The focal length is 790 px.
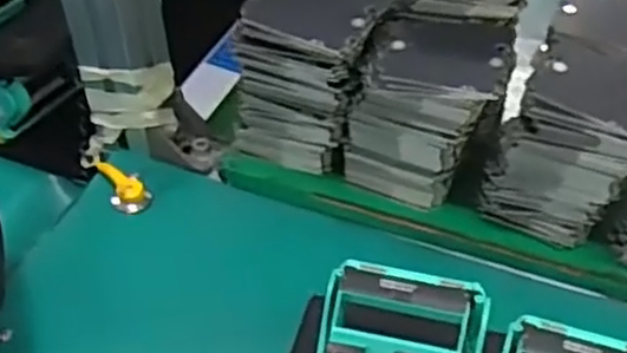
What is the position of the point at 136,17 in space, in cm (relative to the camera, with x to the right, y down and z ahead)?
(-10.4, -9.4, 48.0)

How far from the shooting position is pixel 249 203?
0.513m

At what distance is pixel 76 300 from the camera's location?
46.1cm

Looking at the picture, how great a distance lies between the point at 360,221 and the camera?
496 mm

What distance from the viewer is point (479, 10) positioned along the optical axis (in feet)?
1.472

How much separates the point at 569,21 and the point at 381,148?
14.9cm

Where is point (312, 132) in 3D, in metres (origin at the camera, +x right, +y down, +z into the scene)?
(0.000, -0.026, 0.483)

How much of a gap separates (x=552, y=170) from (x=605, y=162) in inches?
1.20

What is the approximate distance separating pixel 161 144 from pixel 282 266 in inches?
4.53

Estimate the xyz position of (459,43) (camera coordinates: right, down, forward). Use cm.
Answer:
(7.9, -7.1, 42.0)

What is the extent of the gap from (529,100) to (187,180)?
23.2 centimetres

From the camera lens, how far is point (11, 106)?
0.535 m

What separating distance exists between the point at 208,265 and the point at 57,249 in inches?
3.48

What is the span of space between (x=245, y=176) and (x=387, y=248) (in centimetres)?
10.4

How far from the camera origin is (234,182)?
519 millimetres

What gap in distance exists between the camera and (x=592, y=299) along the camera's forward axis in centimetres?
45.7

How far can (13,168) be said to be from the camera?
0.562m

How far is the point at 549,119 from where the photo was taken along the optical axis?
15.66 inches
